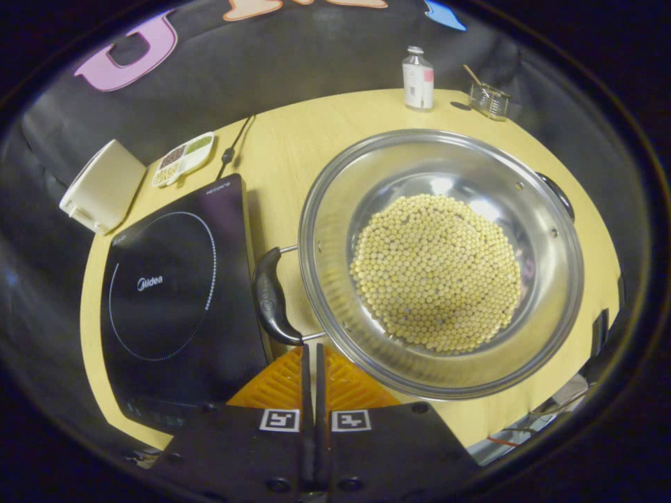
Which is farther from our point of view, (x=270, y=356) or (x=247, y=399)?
(x=270, y=356)

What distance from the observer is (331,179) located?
0.198m

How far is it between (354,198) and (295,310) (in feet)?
0.472

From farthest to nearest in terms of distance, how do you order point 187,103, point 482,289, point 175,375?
point 187,103
point 482,289
point 175,375

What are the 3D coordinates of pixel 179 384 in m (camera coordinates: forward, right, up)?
(0.131, -0.136, -0.137)

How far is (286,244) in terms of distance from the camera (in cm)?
25.7

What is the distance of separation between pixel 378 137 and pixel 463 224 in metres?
0.147

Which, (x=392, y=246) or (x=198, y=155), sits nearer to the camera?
(x=392, y=246)

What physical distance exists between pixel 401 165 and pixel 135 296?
0.350 m

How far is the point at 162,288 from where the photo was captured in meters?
0.180

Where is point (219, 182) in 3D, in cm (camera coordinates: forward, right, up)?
(24.4, -14.4, 10.0)

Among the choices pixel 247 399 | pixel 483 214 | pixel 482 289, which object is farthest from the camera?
pixel 483 214

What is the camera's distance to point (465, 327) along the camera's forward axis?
18.6 centimetres

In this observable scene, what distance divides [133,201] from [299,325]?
499 millimetres

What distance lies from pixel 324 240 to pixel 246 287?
3.23 inches

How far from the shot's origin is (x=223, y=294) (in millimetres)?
176

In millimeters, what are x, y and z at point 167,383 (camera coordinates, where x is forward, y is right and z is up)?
(130, -153, -141)

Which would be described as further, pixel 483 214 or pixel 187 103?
pixel 187 103

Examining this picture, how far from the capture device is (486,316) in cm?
18.5

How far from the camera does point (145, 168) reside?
1.287ft

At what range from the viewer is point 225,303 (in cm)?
17.2

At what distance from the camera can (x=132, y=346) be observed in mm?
146

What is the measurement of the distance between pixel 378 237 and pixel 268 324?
0.158 metres
